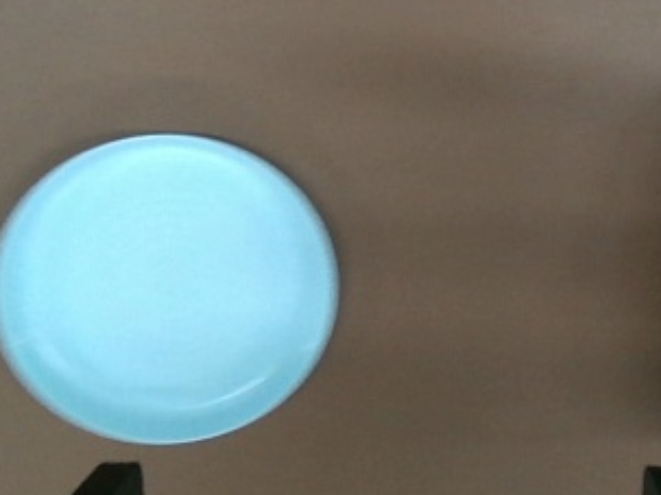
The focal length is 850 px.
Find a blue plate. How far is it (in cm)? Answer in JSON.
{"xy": [164, 271], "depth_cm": 49.0}
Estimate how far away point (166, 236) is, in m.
0.48
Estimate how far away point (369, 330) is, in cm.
53.2
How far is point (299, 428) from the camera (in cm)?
53.5
